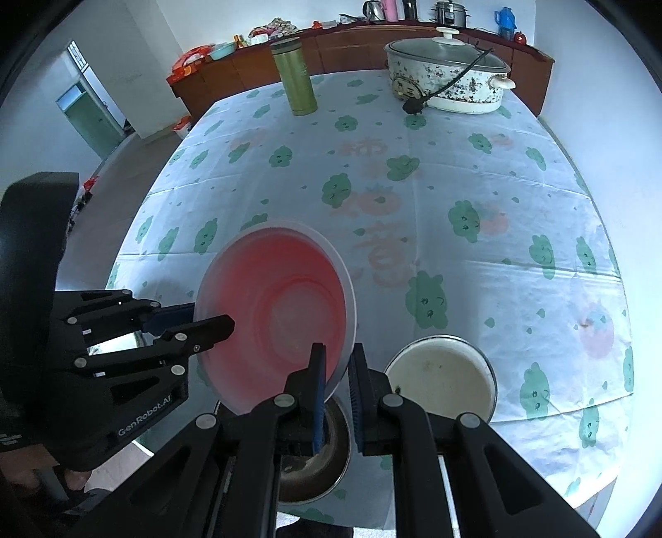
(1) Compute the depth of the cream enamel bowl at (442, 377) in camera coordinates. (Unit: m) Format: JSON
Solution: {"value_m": 0.229}
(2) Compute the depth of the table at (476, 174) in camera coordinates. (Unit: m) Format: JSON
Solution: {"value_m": 0.323}
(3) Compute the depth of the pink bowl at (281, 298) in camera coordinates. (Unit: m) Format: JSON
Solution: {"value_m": 0.183}
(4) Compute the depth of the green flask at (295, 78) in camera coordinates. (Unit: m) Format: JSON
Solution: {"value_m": 0.389}
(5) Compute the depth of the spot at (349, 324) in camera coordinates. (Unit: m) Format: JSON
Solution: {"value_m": 0.117}
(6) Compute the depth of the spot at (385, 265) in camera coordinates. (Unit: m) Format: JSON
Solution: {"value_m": 0.290}
